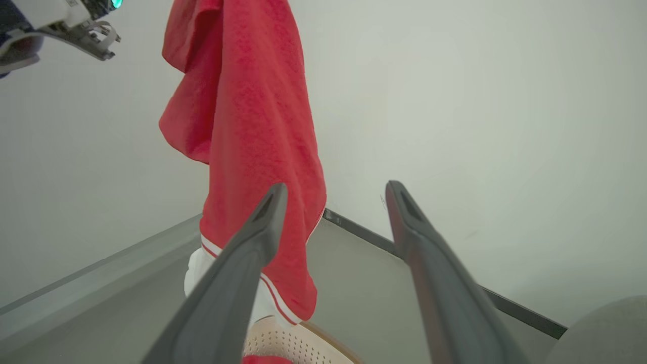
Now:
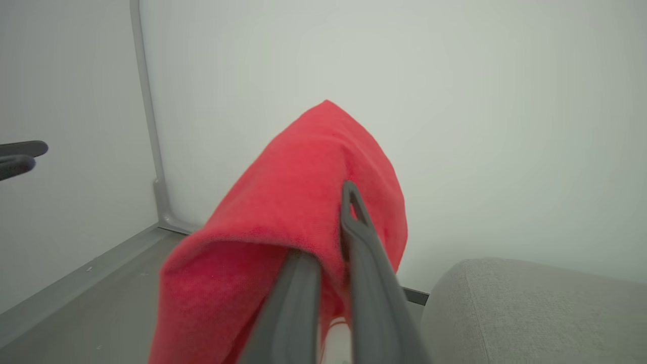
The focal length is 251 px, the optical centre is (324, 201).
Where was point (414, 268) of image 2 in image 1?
[548, 297]
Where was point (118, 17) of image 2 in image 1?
out of view
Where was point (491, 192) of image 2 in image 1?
out of view
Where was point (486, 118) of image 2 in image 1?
out of view
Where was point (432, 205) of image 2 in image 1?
[601, 226]
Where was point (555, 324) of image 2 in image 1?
out of view
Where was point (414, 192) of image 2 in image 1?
[578, 206]
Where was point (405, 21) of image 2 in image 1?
out of view
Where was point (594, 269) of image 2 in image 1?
out of view
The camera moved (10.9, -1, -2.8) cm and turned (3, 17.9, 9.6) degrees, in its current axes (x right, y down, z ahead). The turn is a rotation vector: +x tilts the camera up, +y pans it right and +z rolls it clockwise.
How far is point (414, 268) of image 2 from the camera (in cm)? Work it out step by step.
Match in image 1: (548, 297)
Lens distortion: too large to triangulate
Estimated depth: about 77.6 cm
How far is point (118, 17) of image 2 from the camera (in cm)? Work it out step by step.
Match in image 1: out of view, so can't triangulate
Estimated depth: about 73.9 cm
